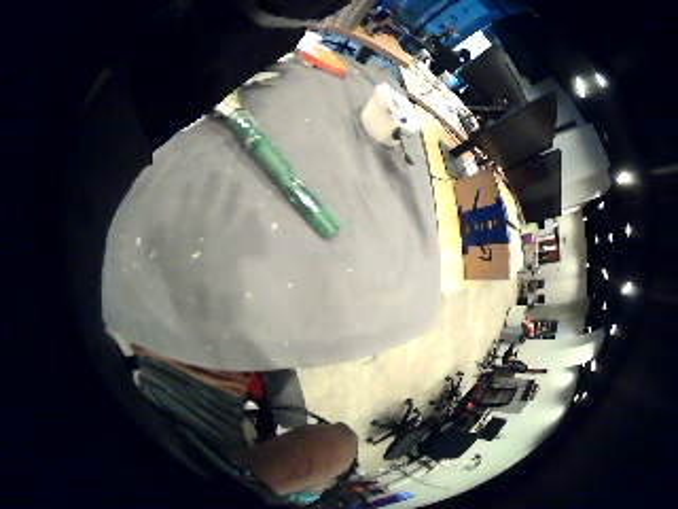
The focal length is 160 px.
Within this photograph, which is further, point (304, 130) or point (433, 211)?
point (433, 211)

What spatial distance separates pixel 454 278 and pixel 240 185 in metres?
0.60

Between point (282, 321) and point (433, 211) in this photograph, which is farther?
point (433, 211)

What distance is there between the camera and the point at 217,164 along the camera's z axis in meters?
0.18

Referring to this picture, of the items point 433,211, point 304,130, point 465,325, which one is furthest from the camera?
point 465,325

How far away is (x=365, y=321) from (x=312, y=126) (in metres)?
0.35

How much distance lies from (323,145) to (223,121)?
0.17m

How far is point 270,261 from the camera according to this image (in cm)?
20.1

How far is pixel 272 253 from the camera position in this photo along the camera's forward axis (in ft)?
0.67

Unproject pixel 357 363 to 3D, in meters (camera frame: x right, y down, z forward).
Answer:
(0.099, 0.884, 0.902)

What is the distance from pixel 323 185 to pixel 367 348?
290 mm

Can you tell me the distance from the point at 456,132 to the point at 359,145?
791 millimetres

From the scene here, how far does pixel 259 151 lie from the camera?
18.7 centimetres

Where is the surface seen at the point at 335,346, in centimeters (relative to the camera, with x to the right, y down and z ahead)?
(-1.0, 18.3, 22.6)

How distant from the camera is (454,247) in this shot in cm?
46.4

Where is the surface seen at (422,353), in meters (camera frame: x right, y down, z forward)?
(0.722, 1.090, 1.152)

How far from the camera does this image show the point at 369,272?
270mm

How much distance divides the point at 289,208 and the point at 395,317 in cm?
27.1

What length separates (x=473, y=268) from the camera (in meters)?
0.44

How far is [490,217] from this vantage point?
0.39 metres

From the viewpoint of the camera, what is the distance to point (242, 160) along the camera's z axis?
196 mm

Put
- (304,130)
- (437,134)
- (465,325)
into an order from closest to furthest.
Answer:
1. (304,130)
2. (437,134)
3. (465,325)

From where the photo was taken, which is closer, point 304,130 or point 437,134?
point 304,130
